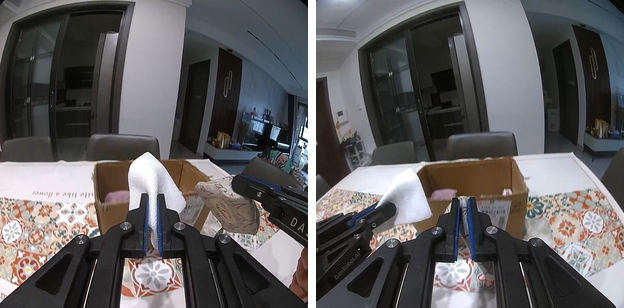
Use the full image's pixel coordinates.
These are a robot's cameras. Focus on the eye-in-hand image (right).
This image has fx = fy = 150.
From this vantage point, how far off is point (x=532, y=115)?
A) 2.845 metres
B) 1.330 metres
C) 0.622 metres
B) 1.330 metres
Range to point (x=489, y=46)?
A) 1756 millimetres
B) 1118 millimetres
B) 1118 millimetres
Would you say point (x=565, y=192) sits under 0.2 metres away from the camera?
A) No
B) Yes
A) No
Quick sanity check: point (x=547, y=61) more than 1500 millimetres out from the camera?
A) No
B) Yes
B) Yes
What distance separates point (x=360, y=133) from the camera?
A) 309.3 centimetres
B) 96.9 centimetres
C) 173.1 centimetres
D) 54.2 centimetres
C) 173.1 centimetres
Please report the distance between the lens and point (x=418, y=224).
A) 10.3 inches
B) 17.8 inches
A) 10.3 inches
